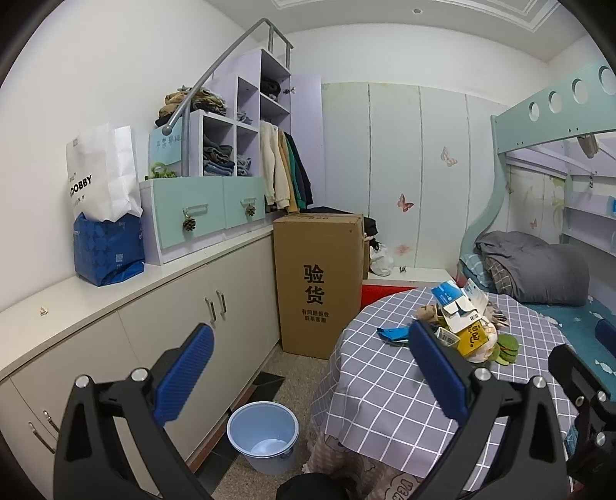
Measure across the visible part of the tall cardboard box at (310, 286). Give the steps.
Real size: about 45.3 cm
Edges: (277, 286), (361, 286)
Size in pixels = 361 - 277 = 84 px
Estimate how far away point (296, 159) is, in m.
1.466
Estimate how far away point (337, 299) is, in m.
1.221
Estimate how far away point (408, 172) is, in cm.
156.4
